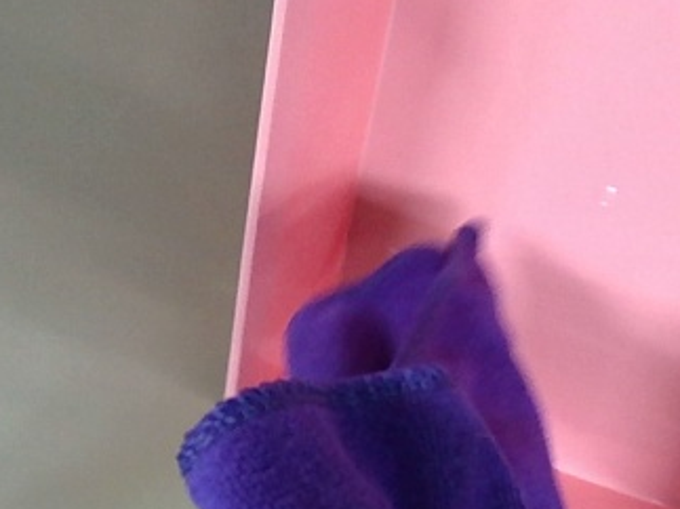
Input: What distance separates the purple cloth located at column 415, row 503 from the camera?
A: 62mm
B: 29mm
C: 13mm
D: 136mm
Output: D
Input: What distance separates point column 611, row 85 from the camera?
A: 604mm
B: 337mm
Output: B
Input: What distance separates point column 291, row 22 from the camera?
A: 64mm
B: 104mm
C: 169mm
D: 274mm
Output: D
